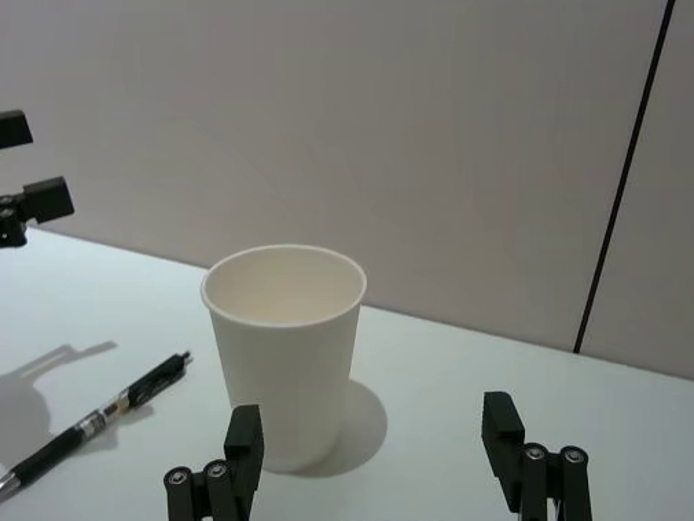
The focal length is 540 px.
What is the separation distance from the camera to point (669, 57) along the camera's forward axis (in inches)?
12.25

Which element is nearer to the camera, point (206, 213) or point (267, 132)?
point (267, 132)

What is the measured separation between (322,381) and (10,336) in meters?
0.284

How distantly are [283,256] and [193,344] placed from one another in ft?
0.460

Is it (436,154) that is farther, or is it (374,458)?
(436,154)

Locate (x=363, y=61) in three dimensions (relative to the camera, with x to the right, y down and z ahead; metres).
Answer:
(0.012, -0.142, 0.384)

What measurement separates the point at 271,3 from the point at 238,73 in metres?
0.062

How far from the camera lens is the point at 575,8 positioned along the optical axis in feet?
1.047

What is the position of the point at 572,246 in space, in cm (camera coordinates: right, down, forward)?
(16.3, -1.0, 38.7)

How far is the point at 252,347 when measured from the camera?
0.265m

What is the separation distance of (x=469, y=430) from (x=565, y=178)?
0.599 feet

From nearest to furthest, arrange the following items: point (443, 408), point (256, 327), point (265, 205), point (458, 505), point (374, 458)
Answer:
point (256, 327) → point (458, 505) → point (374, 458) → point (443, 408) → point (265, 205)

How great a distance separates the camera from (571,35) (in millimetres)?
326

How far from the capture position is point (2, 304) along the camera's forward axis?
0.461 meters

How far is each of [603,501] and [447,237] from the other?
20.7 cm

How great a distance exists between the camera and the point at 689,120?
12.67 inches

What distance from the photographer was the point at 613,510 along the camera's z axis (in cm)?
29.8

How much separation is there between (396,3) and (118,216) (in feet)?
1.148

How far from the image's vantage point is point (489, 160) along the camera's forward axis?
381 mm

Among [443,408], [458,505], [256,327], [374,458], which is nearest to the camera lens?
[256,327]

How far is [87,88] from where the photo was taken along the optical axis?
1.608 feet

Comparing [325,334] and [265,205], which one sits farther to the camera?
[265,205]

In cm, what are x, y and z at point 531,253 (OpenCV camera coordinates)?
(13.8, -0.5, 40.2)
